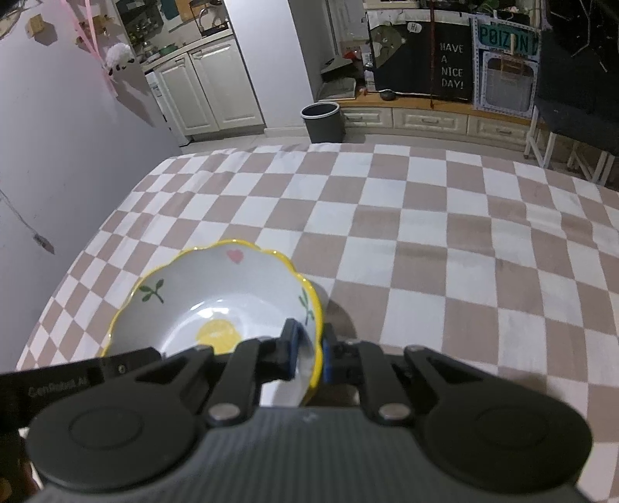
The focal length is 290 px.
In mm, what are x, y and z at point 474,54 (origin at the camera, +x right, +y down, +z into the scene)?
(903, -1141, 1071)

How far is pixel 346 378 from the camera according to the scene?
93mm

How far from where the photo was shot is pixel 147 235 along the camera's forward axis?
0.972 ft

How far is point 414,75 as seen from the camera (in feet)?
4.543

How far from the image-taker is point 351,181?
271 mm

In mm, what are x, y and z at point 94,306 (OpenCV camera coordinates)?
(-233, 47, 246)

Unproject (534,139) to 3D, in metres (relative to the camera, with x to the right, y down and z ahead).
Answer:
(1.334, -0.737, 1.204)

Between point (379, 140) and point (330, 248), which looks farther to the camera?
point (379, 140)

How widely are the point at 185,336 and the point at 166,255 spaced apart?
12.3 cm

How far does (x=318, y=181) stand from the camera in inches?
11.14

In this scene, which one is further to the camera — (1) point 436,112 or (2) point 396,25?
(1) point 436,112

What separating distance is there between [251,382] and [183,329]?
132 millimetres

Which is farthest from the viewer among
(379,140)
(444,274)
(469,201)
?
(379,140)

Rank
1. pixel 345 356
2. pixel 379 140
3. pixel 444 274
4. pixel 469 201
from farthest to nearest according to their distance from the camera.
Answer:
pixel 379 140, pixel 469 201, pixel 444 274, pixel 345 356

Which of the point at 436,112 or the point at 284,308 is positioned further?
the point at 436,112

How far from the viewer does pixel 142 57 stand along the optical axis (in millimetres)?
2007

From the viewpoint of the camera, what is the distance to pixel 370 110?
162.8cm

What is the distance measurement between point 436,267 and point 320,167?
16.7cm

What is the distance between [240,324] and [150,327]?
6.7 cm

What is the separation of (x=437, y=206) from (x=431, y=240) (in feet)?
0.132

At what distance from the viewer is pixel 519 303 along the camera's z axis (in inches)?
6.24

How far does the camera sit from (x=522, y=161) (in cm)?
132.1

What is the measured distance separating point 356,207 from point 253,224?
3.76 inches
